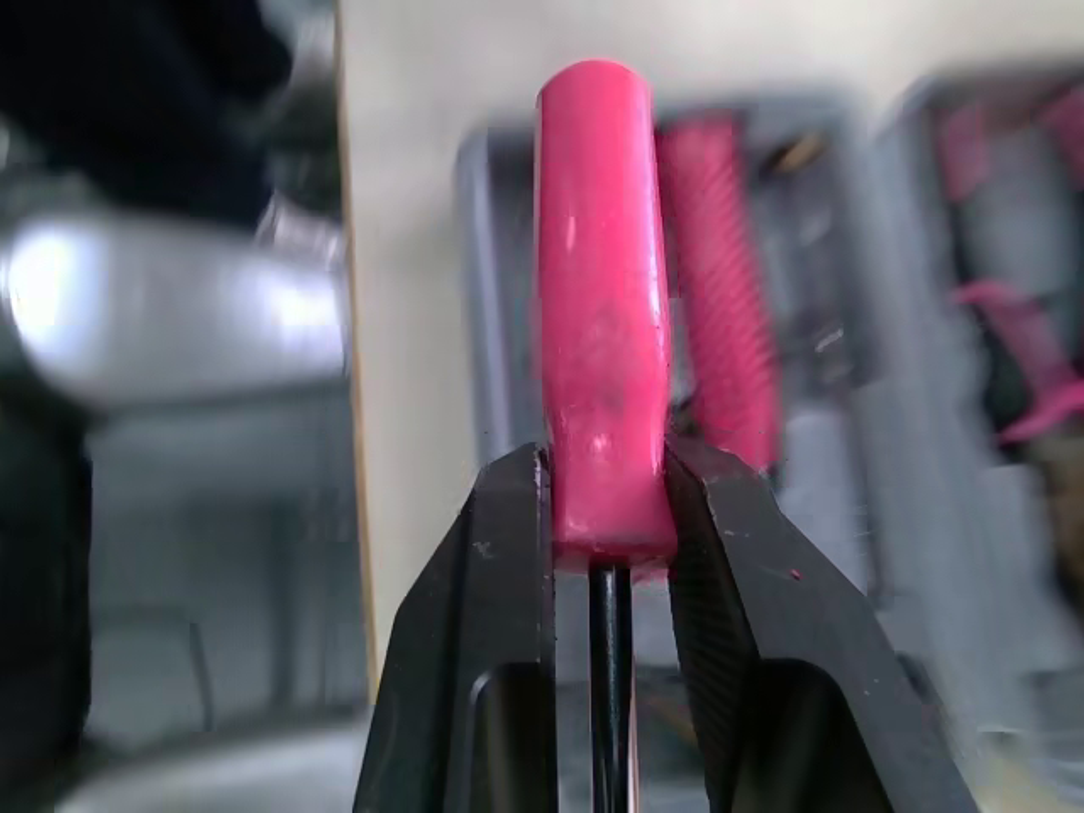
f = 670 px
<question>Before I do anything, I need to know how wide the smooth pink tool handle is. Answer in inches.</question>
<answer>about 0.7 inches</answer>
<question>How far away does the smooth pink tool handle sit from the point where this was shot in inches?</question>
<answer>about 3.6 inches</answer>
